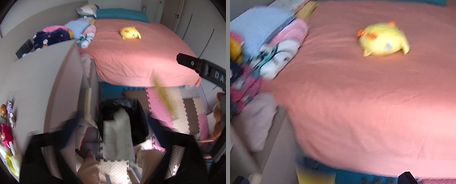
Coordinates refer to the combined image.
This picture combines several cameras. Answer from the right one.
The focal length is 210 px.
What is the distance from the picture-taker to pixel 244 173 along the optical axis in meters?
0.522

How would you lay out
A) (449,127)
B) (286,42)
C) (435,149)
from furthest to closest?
(286,42), (435,149), (449,127)

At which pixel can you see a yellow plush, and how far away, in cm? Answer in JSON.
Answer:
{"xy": [383, 39], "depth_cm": 84.5}

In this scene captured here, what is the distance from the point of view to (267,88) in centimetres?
75.6

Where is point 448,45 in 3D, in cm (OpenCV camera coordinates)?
(53.2, -24.7, 95.4)

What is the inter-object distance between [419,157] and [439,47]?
1.734 feet

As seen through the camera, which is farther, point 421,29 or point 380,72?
point 421,29

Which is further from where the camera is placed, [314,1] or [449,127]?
[314,1]

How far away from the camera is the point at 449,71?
31.00 inches

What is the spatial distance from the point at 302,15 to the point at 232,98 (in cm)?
87.7

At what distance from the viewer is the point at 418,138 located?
0.726 metres

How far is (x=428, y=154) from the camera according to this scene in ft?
2.502

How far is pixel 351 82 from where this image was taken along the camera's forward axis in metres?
0.758

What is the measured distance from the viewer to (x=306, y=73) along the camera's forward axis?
81.1cm

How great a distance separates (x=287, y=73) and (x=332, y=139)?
12.61 inches

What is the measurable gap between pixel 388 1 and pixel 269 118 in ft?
4.552

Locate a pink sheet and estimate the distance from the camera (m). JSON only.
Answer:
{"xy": [425, 95], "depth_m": 0.690}

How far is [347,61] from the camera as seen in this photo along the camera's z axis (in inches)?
34.37

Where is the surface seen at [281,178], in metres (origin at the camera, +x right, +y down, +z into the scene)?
(-0.217, 0.305, 0.683)
